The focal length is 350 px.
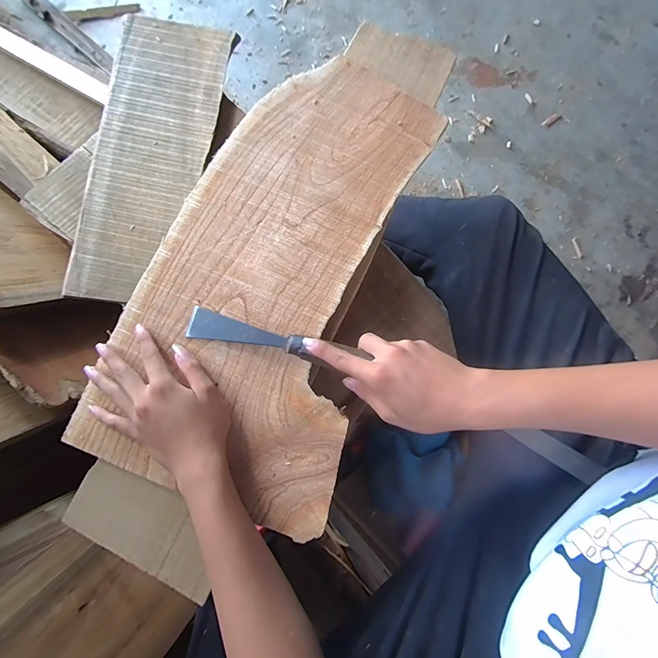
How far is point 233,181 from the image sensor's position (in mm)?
419

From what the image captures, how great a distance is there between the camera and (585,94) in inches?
37.55

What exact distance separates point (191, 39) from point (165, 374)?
0.594 meters

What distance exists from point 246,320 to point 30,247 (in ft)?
1.728

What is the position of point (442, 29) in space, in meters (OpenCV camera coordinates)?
(0.319, -0.843, 0.976)

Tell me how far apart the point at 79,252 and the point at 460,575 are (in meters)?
0.670

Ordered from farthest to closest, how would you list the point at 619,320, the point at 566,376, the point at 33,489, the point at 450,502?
the point at 619,320 > the point at 33,489 > the point at 450,502 > the point at 566,376

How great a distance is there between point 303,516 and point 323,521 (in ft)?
0.072

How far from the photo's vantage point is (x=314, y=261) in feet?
1.326

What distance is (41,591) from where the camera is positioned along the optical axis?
378 millimetres

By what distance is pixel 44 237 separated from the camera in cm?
66.0

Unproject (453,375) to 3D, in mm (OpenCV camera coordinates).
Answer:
(111, 42, 310)

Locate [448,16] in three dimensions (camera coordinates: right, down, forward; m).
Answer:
(0.340, -0.889, 0.986)

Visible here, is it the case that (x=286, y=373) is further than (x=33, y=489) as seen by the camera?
No

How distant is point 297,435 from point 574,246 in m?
0.914

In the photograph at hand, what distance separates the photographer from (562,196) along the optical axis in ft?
3.000

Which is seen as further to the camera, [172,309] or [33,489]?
[33,489]

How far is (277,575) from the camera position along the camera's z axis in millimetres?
339

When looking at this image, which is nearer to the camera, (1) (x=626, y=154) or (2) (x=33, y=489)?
(2) (x=33, y=489)

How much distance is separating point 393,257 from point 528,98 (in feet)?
2.579

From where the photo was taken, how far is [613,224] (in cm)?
90.3

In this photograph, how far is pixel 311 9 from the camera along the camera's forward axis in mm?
997

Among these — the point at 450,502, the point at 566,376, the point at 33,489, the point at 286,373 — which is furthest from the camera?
the point at 33,489
